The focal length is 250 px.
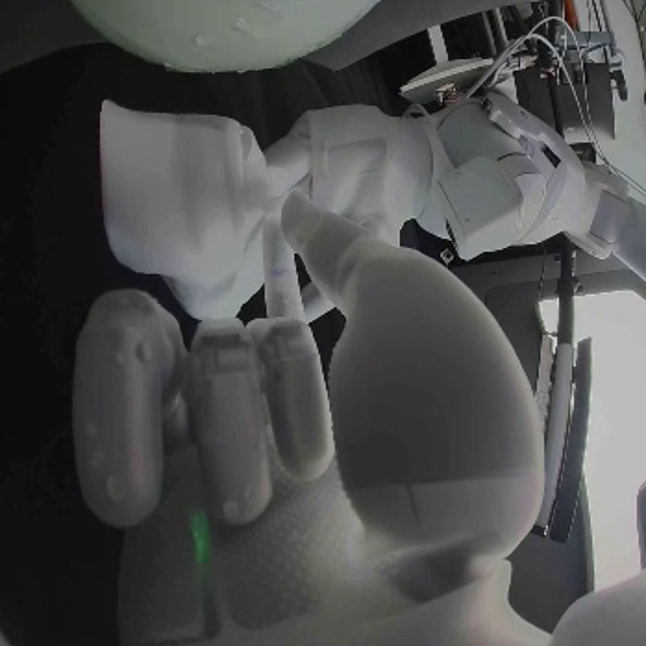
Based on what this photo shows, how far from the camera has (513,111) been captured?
13.7 centimetres

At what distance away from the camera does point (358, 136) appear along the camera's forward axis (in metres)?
0.146

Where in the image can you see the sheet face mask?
(178,213)

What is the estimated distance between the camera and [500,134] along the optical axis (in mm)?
141

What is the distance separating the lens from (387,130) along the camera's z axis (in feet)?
0.491

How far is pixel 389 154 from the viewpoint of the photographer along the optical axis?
0.151 metres

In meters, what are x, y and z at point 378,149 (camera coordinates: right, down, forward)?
(0.037, -0.094, 0.149)

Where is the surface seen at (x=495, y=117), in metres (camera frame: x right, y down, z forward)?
(0.135, -0.126, 0.138)

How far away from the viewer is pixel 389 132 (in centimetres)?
15.0

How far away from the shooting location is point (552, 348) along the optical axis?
441mm

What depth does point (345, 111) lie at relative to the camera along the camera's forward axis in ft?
0.484
